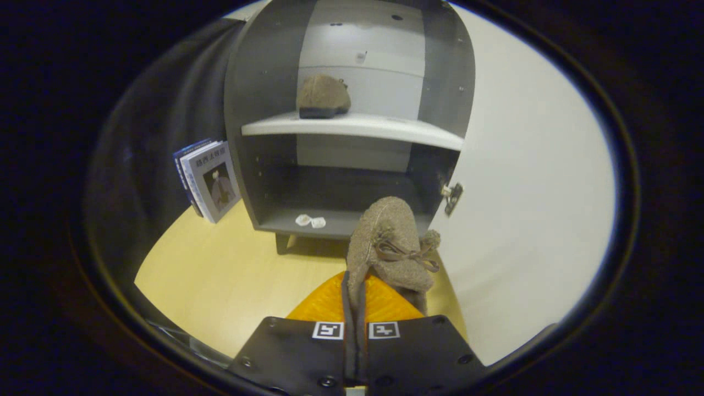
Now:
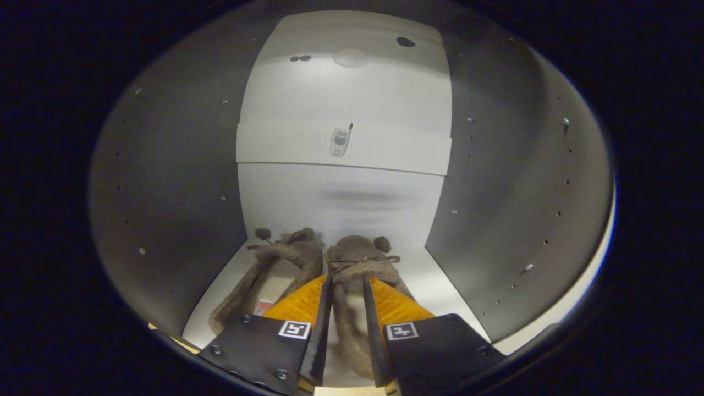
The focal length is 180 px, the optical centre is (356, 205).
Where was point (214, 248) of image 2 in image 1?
[270, 101]
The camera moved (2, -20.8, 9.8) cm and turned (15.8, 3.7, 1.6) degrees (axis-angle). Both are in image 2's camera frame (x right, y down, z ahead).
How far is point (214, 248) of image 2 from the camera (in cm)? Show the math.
Match in image 1: (270, 101)
Lens distortion: too large to triangulate
Depth by eye ≈ 18.7 cm
